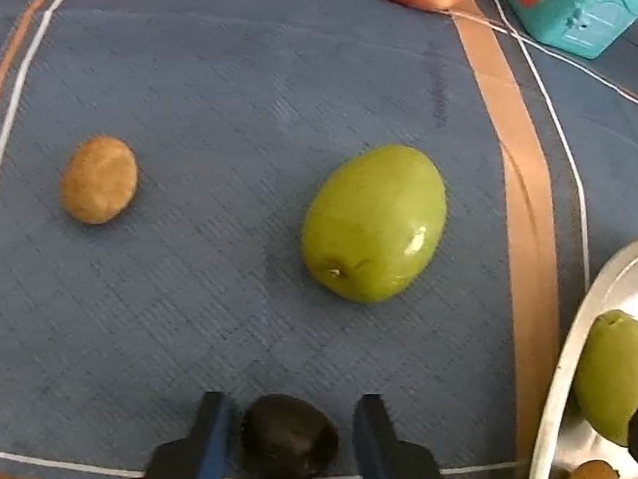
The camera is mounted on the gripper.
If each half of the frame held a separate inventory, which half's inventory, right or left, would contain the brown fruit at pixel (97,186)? Left
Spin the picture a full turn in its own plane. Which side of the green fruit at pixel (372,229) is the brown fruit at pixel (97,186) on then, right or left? Left
